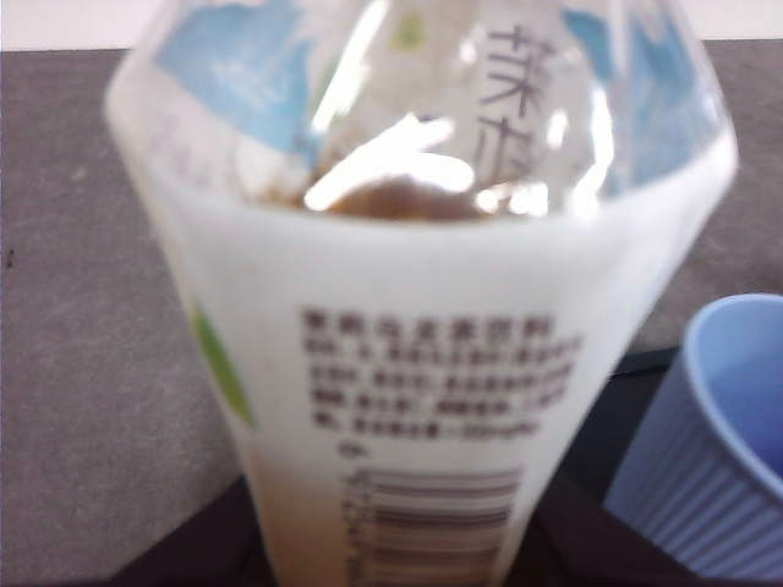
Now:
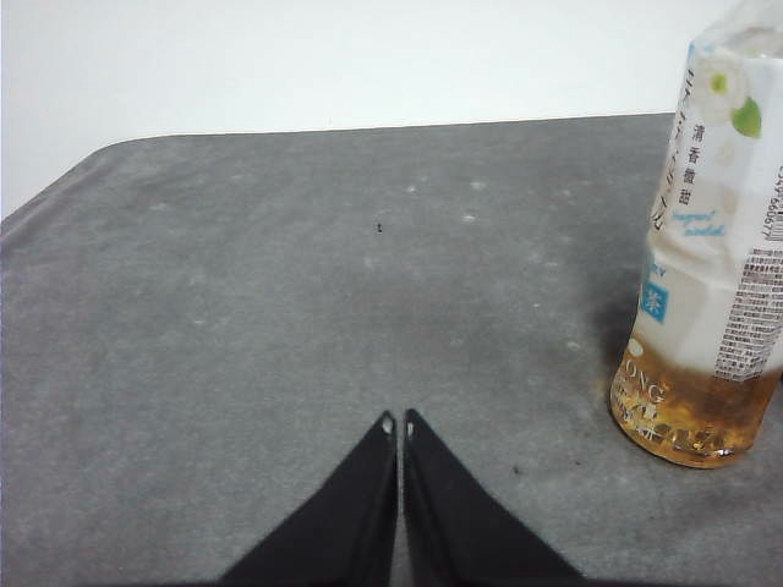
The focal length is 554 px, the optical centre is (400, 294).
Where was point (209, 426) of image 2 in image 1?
out of view
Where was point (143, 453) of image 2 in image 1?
out of view
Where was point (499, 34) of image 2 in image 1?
out of view
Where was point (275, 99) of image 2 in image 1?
out of view
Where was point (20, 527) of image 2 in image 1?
out of view
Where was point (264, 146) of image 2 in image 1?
out of view
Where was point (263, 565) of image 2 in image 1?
on the gripper
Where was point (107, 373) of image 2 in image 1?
out of view
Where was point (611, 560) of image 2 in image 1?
out of view
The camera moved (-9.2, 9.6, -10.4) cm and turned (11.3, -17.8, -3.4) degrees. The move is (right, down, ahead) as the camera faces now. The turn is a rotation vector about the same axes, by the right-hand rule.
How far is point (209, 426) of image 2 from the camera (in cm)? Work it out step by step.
Same point in image 1: out of view, so can't triangulate
Estimated depth ≈ 28.4 cm
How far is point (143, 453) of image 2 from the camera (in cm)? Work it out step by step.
Same point in image 1: out of view, so can't triangulate
Estimated depth ≈ 27.1 cm
